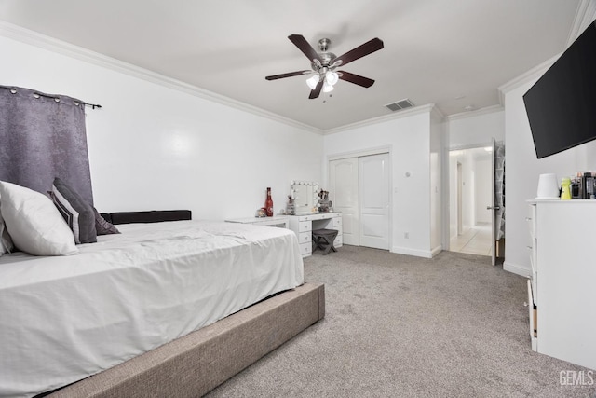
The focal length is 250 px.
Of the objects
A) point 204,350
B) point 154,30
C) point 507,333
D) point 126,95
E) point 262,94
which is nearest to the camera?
point 204,350

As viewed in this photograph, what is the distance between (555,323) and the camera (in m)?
1.62

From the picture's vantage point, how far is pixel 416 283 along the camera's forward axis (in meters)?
2.98

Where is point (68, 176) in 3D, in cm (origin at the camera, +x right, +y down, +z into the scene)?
(-224, -22, 243)

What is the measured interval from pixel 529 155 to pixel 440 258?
192cm

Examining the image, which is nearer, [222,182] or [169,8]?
[169,8]

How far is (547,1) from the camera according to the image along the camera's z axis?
75.4 inches

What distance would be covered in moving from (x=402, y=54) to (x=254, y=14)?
1.59m

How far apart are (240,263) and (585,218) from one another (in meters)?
2.14

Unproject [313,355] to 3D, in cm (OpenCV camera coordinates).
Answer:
(10, 105, 167)

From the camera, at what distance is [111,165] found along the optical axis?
107 inches

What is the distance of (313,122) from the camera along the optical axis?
510 centimetres

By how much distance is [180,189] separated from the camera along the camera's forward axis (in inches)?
130

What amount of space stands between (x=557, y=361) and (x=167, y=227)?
3112mm

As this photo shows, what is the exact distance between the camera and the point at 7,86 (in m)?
2.17

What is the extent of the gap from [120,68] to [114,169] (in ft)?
3.72

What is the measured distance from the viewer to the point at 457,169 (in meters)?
6.84

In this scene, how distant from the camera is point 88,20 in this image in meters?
2.12

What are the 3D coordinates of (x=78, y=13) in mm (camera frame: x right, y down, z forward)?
(-1801, -1522, 2043)

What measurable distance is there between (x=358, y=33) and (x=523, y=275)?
355cm

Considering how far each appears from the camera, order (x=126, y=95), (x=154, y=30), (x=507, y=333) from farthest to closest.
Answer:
1. (x=126, y=95)
2. (x=154, y=30)
3. (x=507, y=333)

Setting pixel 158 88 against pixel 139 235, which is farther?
pixel 158 88

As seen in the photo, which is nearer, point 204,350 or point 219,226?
point 204,350
